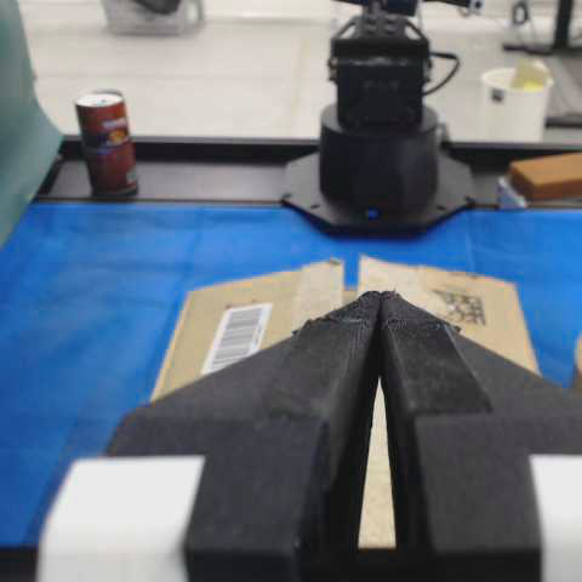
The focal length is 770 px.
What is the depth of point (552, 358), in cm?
58.5
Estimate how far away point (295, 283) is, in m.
0.468
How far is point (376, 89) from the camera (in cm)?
72.8
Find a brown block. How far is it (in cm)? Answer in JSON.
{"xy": [564, 176], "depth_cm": 80.3}
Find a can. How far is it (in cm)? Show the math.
Pixel: (107, 144)
Opposite edges: (83, 150), (132, 141)
Apparent size = √((132 - 83)² + (150 - 141)²) = 50 px
Real size ≈ 5.1 cm
Depth = focal length × real size / apparent size = 770 × 5.1 / 50 = 78.5 cm
